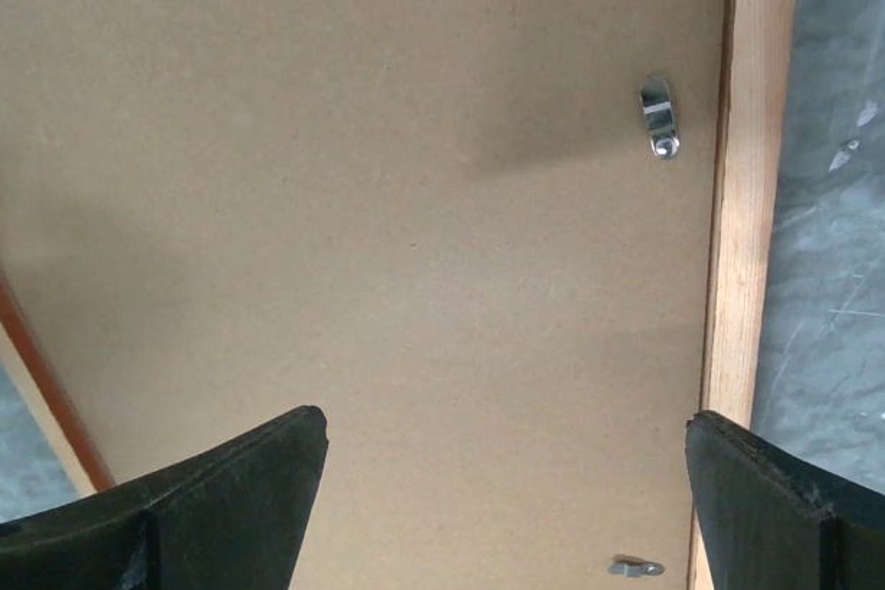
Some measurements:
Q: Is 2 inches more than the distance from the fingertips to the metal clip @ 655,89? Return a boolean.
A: false
